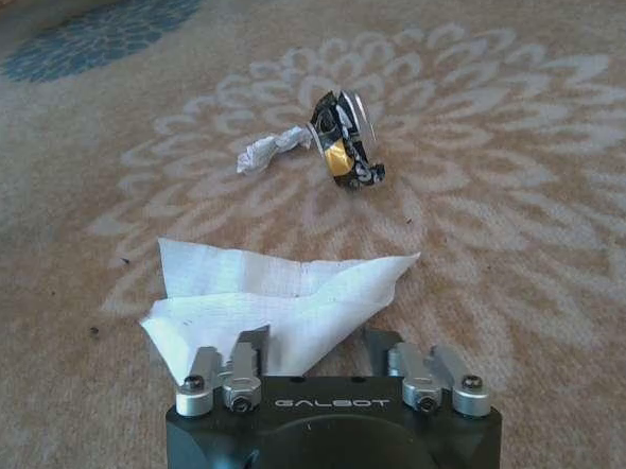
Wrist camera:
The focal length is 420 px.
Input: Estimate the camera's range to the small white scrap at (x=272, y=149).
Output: 35.2 cm
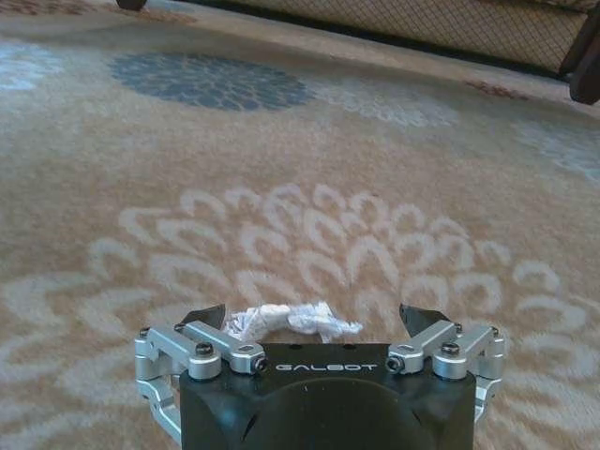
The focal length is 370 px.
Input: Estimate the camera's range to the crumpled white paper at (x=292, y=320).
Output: 22.2 cm
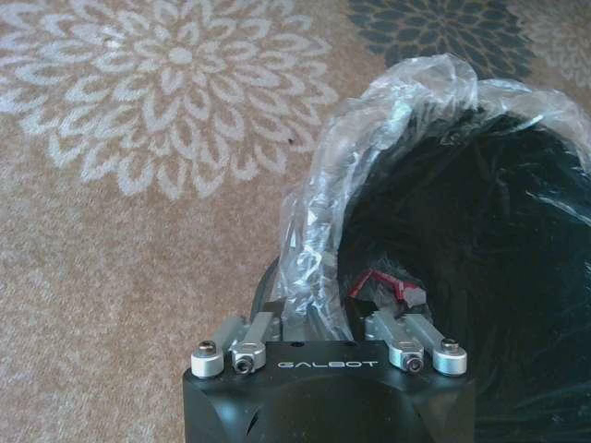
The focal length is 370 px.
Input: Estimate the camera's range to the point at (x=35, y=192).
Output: 40.2 cm
